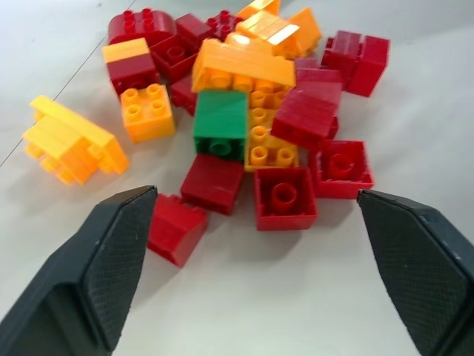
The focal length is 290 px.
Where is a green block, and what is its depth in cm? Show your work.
Location: (221, 115)
Opposite edges: (195, 122), (246, 126)
Size in pixels = sqrt((246 - 195)^2 + (126 - 122)^2) = 51 px
Actual size ≈ 2.9 cm
Distance from the camera = focal length * actual size / size in pixels = 290 * 2.9 / 51 = 16.5 cm
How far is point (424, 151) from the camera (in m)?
0.19
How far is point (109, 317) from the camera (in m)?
0.07
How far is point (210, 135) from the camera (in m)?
0.16
